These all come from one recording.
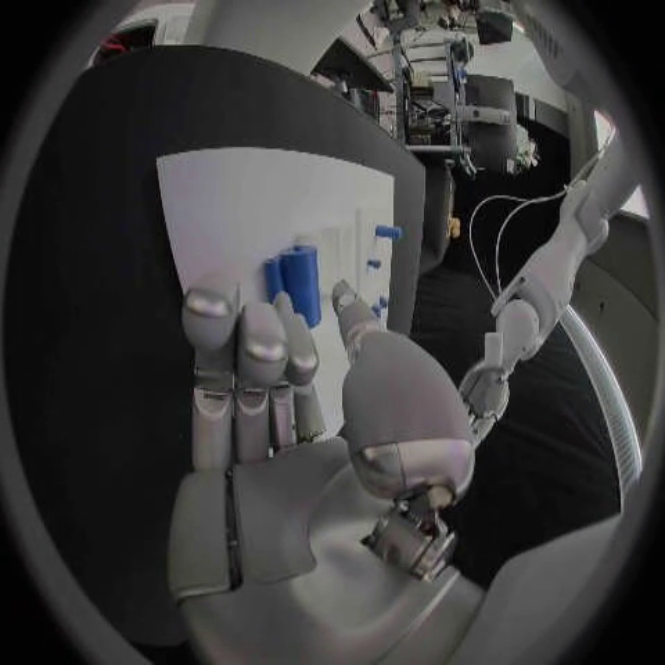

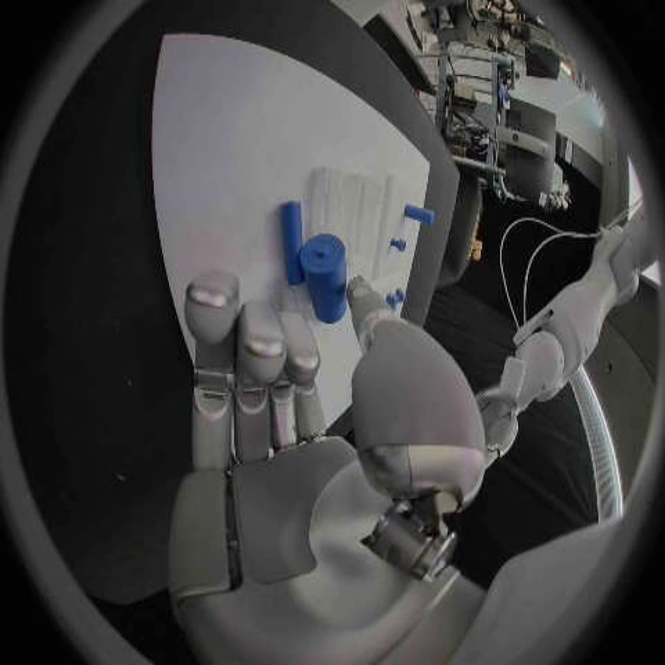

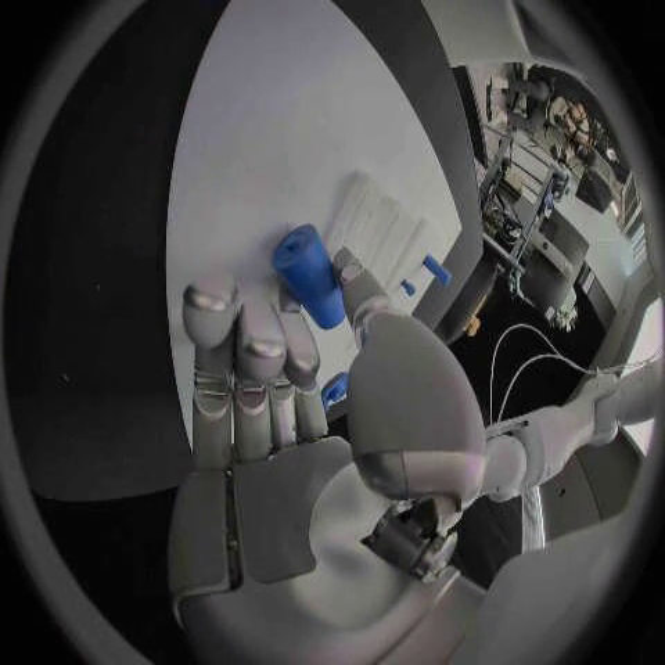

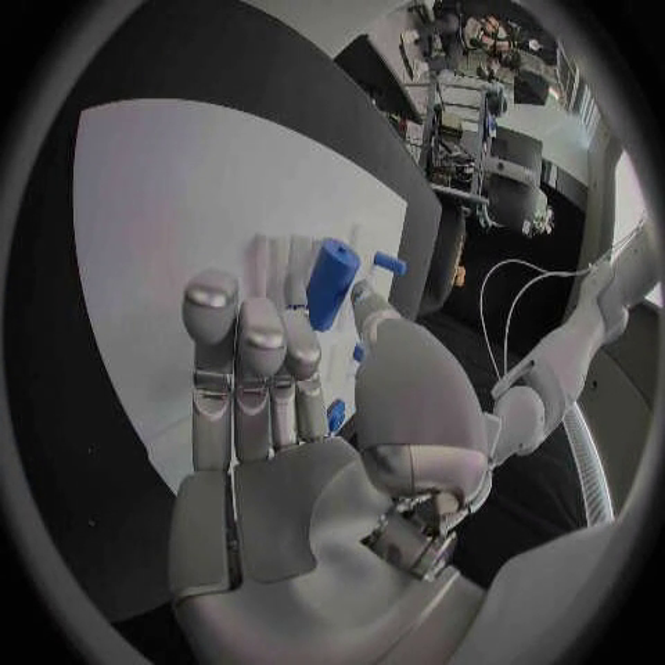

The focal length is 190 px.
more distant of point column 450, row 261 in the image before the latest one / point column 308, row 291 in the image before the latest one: point column 450, row 261 in the image before the latest one
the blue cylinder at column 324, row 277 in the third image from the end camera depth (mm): 126
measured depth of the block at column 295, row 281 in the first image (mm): 149
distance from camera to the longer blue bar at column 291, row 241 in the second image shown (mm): 126
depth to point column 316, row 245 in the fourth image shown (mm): 158
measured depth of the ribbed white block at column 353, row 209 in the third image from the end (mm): 166
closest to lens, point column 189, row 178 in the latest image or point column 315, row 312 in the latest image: point column 189, row 178 in the latest image
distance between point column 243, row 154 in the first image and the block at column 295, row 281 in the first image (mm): 93
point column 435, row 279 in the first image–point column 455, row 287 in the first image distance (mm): 283
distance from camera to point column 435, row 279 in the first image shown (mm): 2264
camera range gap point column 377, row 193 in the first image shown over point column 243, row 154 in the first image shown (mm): 165
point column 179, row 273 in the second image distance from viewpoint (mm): 88
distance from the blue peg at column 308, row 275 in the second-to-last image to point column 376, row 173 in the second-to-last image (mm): 85
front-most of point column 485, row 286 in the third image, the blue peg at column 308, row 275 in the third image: blue peg at column 308, row 275 in the third image
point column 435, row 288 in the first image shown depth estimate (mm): 2050
